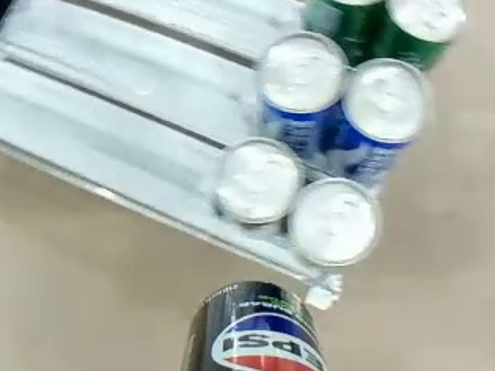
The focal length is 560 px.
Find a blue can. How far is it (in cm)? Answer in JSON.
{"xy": [304, 69], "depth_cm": 31.7}
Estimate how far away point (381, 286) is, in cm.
44.8
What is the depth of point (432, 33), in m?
0.315
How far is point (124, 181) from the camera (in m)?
0.454
